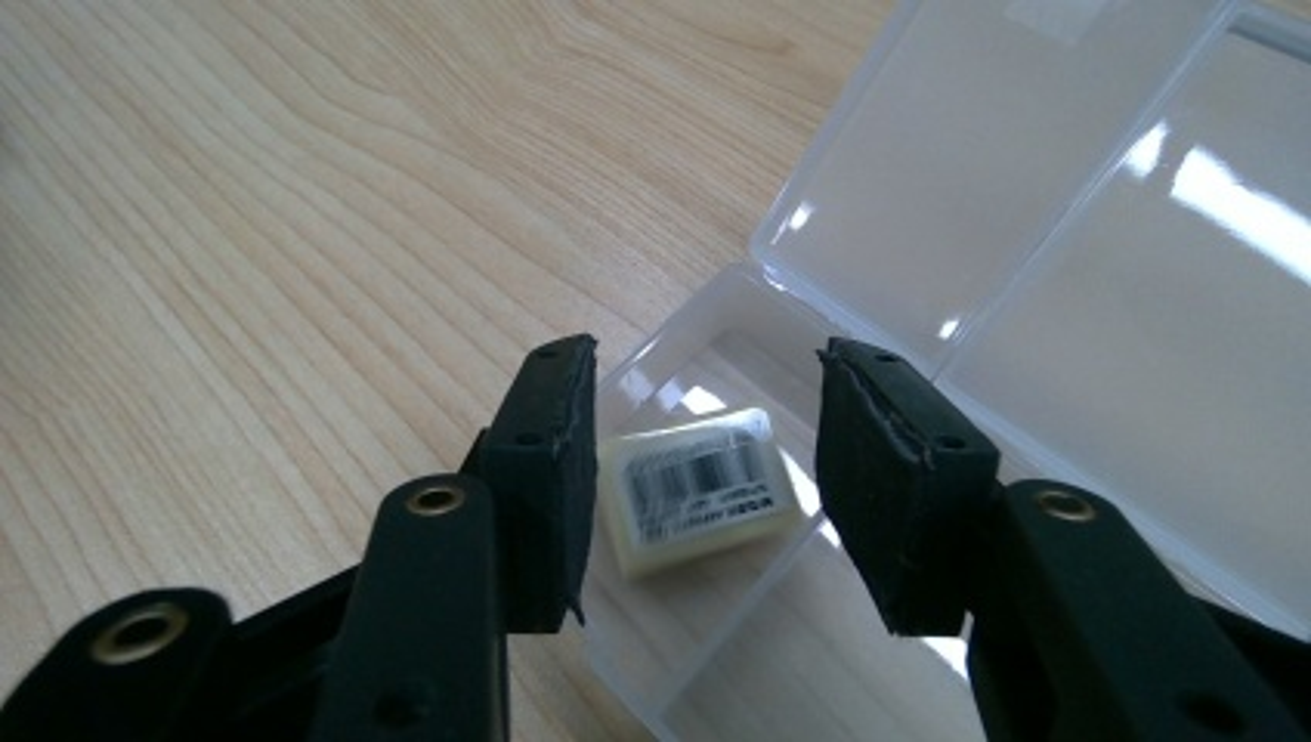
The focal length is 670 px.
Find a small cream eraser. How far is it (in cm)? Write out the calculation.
Position in the image: (694, 486)
Opposite edges: (674, 428), (714, 552)
Size in pixels = √((714 − 674)² + (552 − 428)²) = 130 px
True size ≈ 2.4 cm
Distance = focal length × true size ÷ size in pixels = 670 × 2.4 ÷ 130 = 12.4 cm
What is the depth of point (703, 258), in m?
0.156
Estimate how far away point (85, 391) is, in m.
0.138
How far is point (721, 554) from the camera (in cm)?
12.2
